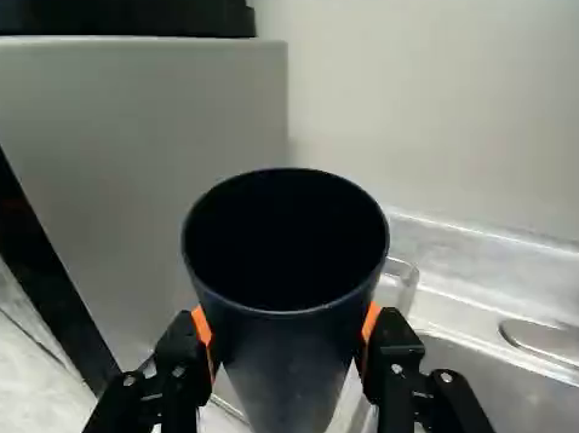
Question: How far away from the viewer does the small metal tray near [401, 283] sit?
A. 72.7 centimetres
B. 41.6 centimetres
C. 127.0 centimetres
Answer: B.

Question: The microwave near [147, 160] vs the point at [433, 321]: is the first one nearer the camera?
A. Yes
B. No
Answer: A.

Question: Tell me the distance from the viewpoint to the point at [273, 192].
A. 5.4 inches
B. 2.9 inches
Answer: A.

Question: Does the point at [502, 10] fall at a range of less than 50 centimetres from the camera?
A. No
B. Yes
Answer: B.

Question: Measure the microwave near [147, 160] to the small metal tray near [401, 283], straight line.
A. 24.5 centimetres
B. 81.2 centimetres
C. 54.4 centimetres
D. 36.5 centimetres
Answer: D.

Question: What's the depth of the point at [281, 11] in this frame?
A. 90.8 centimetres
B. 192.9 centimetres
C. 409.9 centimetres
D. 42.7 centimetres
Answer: D.

